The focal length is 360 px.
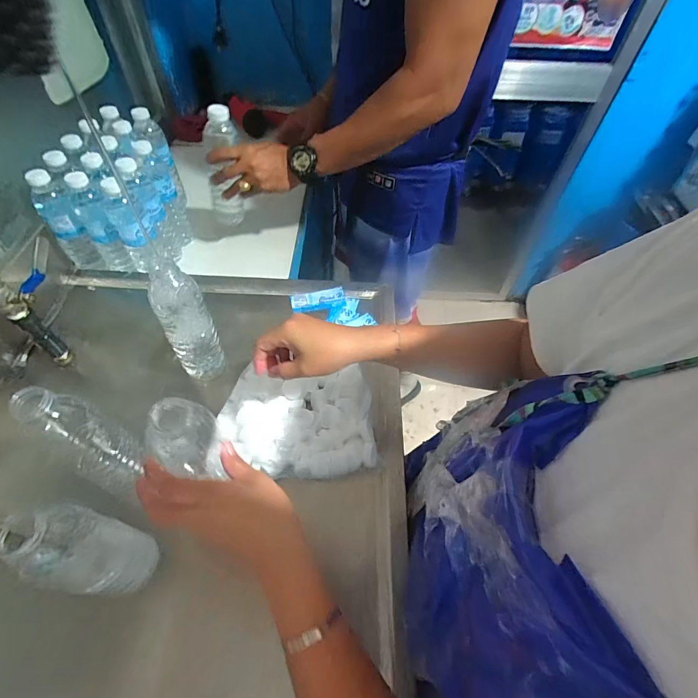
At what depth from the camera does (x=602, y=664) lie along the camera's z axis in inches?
5.98

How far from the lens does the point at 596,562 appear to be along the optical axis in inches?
6.89

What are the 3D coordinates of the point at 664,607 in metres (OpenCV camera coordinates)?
(0.126, 0.103, 0.145)

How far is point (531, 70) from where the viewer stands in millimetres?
1107

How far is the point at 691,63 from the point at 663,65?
9.1 cm

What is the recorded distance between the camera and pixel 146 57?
989mm

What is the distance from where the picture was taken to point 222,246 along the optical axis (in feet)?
2.727

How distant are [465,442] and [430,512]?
2.92 inches

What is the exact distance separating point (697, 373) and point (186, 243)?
0.851 metres

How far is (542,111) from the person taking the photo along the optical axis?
49.34 inches

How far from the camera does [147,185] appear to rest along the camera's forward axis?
0.660 m

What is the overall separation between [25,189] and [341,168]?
53.9 cm

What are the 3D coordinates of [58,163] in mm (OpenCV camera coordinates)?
(-501, -319, 623)

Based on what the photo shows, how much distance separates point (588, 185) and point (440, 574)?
1.707 metres

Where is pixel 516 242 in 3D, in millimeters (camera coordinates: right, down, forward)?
(946, -600, 2043)

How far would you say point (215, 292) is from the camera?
674 mm

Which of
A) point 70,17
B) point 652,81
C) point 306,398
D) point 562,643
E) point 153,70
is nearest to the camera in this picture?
point 562,643

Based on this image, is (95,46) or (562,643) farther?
(95,46)

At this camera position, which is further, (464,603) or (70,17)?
(70,17)

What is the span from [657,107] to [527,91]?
507 mm

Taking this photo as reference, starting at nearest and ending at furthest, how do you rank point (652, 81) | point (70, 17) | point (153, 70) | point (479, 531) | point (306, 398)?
point (479, 531) → point (306, 398) → point (70, 17) → point (153, 70) → point (652, 81)

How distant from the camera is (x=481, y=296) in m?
1.985

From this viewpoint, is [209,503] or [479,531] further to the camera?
[209,503]
